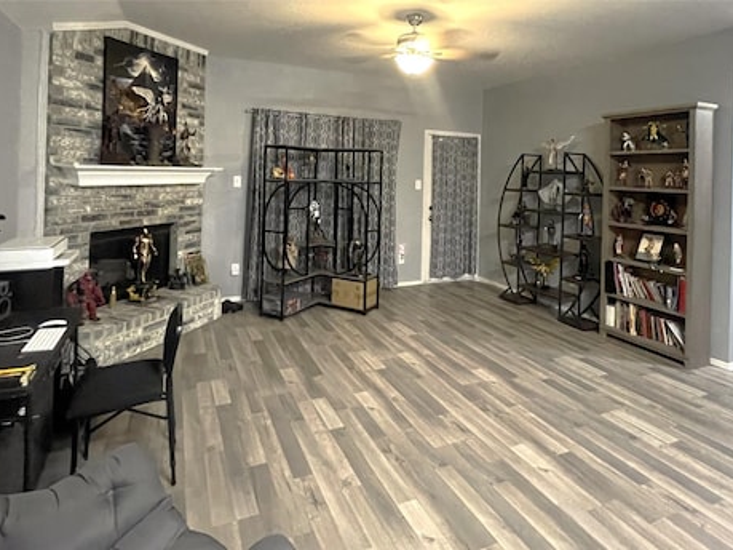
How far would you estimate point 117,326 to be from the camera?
425cm

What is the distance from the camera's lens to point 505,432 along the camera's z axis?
3107mm

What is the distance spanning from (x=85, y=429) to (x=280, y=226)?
12.2ft

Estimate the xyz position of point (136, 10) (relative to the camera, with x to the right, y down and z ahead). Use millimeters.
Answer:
(-1685, -1947, 4276)

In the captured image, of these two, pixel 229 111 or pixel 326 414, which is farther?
pixel 229 111

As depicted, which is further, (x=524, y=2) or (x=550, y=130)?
(x=550, y=130)

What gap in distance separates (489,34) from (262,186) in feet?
9.17

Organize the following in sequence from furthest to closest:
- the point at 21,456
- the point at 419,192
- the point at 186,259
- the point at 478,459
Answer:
the point at 419,192 → the point at 186,259 → the point at 478,459 → the point at 21,456

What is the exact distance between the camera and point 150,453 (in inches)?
115

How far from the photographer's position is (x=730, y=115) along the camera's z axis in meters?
4.05

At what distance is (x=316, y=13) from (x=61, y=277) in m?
2.51

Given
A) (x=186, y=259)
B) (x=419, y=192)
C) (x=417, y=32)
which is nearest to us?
(x=417, y=32)

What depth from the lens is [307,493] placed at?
253 centimetres

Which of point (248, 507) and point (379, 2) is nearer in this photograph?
point (248, 507)

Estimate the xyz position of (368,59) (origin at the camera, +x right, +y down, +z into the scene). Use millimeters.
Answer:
(24, -2215, 5824)

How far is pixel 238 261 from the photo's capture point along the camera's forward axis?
6.37 metres

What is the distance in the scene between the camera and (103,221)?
183 inches

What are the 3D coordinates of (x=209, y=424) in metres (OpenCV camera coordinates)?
(-0.88, 0.84, 3.25)

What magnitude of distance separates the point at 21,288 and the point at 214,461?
138cm

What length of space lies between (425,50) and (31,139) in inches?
111

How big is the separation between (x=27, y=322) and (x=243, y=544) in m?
1.54

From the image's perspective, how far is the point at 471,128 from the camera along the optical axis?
7534 millimetres

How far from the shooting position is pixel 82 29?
4.25 meters
